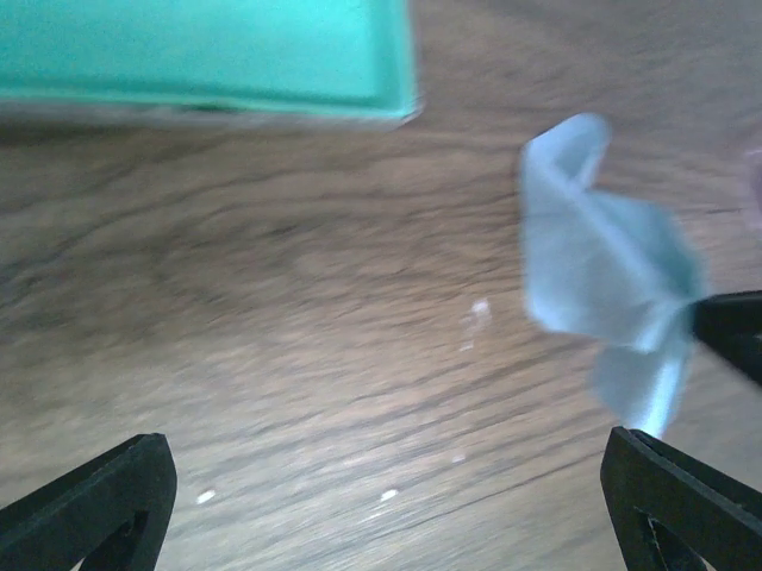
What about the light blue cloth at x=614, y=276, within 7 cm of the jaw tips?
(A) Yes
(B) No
B
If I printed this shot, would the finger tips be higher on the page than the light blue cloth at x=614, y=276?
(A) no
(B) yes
A
